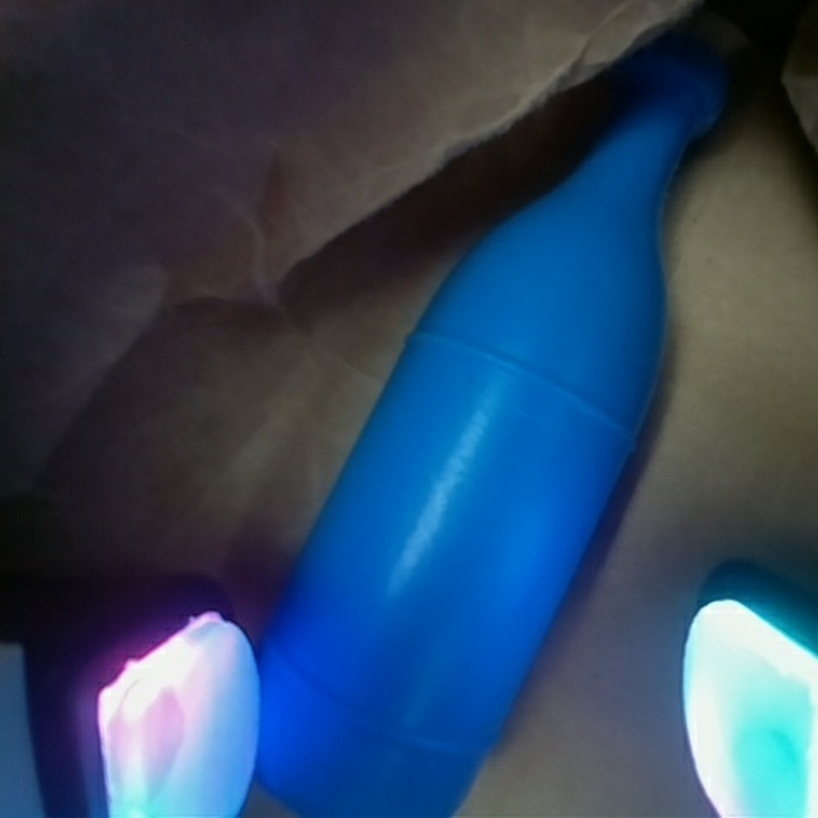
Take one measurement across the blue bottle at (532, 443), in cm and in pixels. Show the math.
Physical size ≈ 3.2 cm
Endpoints: (392, 377), (616, 483)
Size in the image = √((616 - 392)² + (483 - 377)²) = 248 px
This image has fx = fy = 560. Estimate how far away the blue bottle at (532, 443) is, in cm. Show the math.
Depth = focal length · physical size / size in the image = 560 · 3.2 / 248 = 7.2 cm
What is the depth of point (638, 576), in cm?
8.2
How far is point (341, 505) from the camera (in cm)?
7.2
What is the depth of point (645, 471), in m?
0.085
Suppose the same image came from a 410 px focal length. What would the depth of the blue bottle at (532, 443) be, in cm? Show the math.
Depth = focal length · physical size / size in the image = 410 · 3.2 / 248 = 5.3 cm
